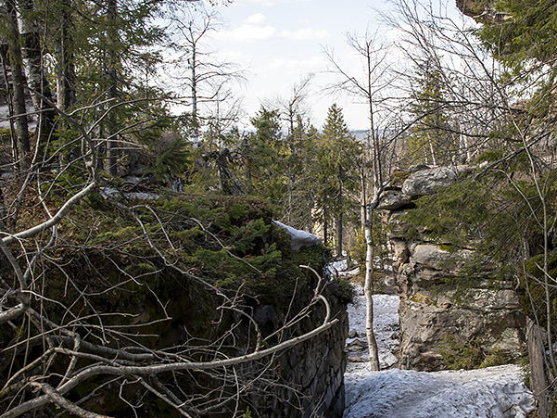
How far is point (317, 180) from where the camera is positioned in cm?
3045

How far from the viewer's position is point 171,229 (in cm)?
677

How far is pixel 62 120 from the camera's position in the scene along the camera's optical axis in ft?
20.1

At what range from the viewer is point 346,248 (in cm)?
4441

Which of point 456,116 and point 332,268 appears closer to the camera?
point 456,116

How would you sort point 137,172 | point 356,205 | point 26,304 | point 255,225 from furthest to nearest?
point 356,205 → point 137,172 → point 255,225 → point 26,304

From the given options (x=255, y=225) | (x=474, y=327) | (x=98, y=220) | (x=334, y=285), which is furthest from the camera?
(x=474, y=327)

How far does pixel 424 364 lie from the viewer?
54.6 feet

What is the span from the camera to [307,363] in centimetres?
941

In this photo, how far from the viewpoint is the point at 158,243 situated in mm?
6368

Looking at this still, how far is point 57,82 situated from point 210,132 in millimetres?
2599

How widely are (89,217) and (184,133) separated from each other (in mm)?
1919

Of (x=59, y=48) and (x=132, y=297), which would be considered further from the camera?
(x=59, y=48)

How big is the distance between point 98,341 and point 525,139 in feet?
16.2

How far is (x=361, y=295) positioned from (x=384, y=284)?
4.05 meters

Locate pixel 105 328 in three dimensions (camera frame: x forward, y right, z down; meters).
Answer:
(4.59, -1.26, 0.91)

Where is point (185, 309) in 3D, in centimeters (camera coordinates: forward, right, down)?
(665, -98, 113)

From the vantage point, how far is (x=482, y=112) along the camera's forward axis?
385 inches

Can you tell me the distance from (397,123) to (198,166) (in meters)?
6.75

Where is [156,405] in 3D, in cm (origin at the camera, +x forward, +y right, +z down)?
(578, -114, 192)

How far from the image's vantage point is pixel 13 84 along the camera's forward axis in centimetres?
841

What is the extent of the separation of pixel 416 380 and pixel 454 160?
7700 mm
